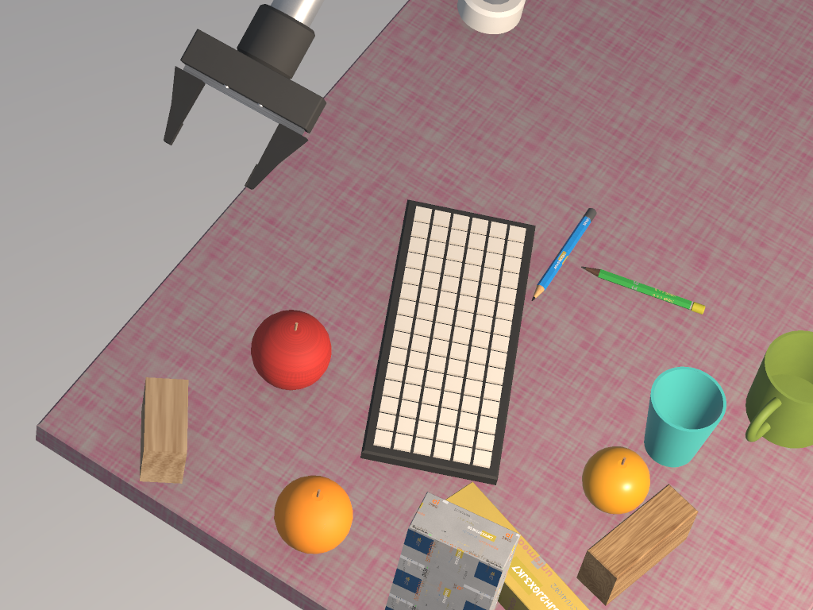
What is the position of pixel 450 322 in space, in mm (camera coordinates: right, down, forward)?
(43, 16, 2915)

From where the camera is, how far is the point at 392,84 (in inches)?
121.69

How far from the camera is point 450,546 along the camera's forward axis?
2.603 m

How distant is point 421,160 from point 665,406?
0.372 m

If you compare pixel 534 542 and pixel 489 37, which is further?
pixel 489 37

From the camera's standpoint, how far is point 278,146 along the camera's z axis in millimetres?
2644

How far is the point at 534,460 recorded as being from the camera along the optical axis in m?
2.860

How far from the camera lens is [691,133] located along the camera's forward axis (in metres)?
3.111

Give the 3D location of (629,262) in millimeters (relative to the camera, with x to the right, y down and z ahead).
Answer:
(223, -42, 3007)

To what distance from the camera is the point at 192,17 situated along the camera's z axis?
3916 mm

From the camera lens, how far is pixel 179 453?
2747 millimetres

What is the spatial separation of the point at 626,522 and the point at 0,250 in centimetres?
116.6

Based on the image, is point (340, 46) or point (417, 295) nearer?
point (417, 295)

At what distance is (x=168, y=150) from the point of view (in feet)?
12.437

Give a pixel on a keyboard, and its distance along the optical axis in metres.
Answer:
(449,343), 2.904 metres

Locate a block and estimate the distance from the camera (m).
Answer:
[637, 544], 2.760 m

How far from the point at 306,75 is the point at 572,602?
1.314 m

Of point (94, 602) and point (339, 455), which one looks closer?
point (339, 455)

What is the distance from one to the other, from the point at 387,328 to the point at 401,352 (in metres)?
0.031
